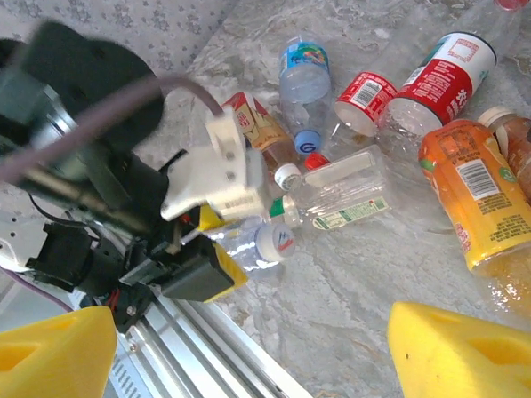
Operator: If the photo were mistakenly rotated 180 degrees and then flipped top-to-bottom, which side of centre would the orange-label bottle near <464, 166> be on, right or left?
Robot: Left.
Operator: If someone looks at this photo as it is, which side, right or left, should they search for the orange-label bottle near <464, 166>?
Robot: Right.
